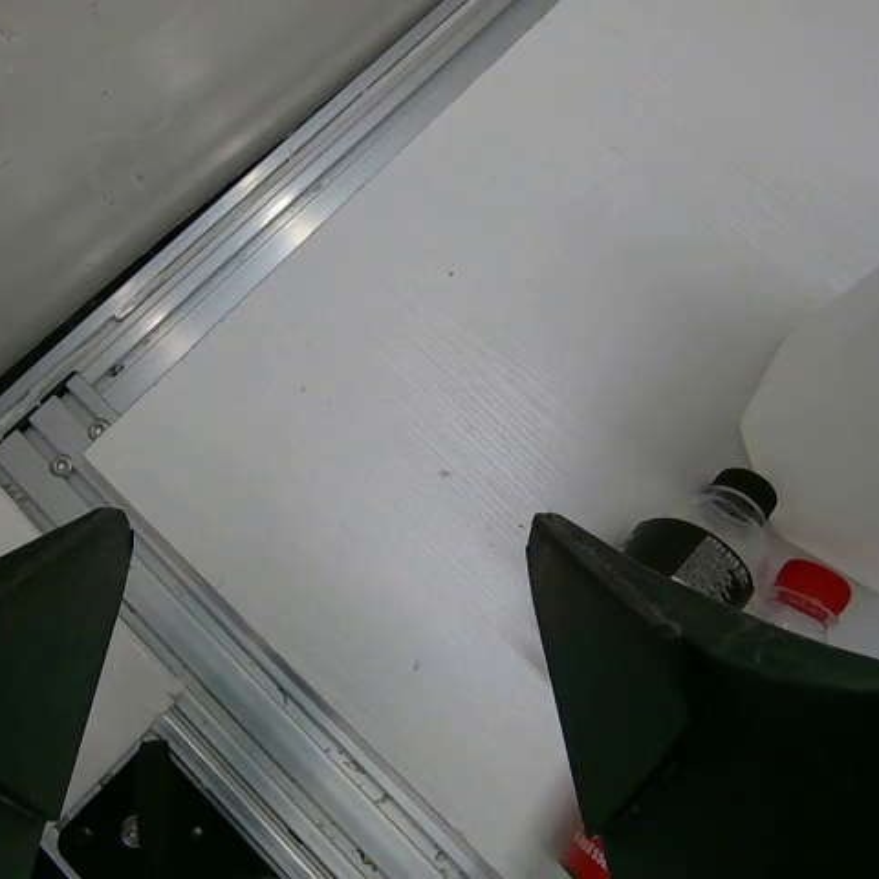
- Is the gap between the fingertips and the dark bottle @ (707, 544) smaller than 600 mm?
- yes
